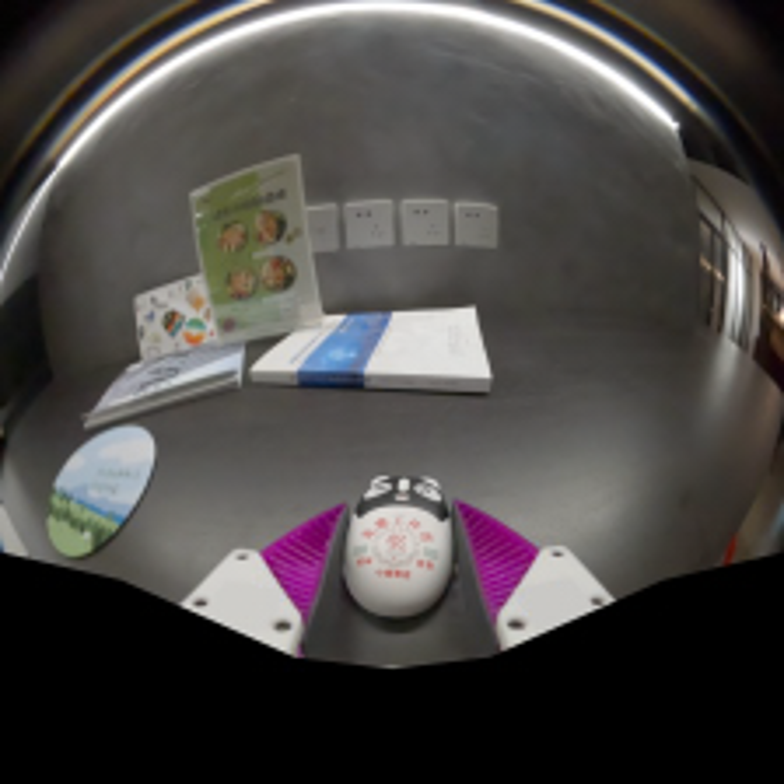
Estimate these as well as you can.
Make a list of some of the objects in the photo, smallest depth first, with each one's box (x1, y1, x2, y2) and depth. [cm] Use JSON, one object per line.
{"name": "white book", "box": [252, 308, 494, 392], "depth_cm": 38.8}
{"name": "white book", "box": [84, 346, 245, 430], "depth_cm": 39.9}
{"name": "green menu sign", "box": [192, 158, 322, 343], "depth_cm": 43.6}
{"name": "white wall socket", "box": [308, 203, 340, 252], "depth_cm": 48.9}
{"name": "white patterned card", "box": [133, 276, 217, 360], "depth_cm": 49.6}
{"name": "white wall socket", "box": [343, 200, 396, 248], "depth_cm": 49.8}
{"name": "white wall socket", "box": [399, 200, 452, 245], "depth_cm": 50.6}
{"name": "white wall socket", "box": [455, 203, 500, 248], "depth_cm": 51.0}

